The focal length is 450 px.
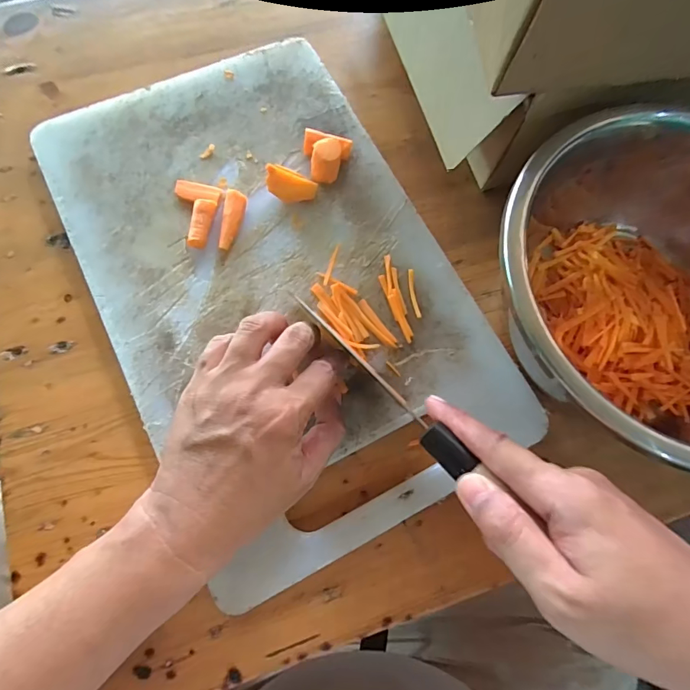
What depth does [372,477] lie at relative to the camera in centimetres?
31.1

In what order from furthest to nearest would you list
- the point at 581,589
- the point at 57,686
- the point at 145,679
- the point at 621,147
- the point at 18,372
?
the point at 621,147, the point at 18,372, the point at 145,679, the point at 57,686, the point at 581,589

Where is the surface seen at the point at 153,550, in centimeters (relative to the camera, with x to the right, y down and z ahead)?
(-9.9, 10.6, 23.2)

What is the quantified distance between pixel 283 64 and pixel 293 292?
221mm

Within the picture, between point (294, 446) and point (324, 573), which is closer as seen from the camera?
point (294, 446)

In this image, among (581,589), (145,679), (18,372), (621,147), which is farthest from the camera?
(621,147)

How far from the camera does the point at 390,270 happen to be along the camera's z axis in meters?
0.345

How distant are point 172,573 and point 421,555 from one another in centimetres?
15.6

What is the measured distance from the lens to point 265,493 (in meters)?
0.246

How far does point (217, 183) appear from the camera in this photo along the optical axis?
0.361 metres

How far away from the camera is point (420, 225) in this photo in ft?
1.176

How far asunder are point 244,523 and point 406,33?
0.392 m

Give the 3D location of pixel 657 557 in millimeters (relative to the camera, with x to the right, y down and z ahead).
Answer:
(125, 86, 181)

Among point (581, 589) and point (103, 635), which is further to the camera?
point (103, 635)

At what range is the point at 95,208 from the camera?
34.6cm

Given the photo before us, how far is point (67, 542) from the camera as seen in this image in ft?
0.949

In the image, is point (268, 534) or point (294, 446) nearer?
point (294, 446)

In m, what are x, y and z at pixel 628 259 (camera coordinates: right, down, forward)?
(0.220, -0.067, 0.350)

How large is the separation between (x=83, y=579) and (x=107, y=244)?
22.6 cm

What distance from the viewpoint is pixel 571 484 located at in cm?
20.5

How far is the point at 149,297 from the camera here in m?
0.330

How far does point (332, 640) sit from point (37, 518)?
204 mm

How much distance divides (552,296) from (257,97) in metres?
0.298
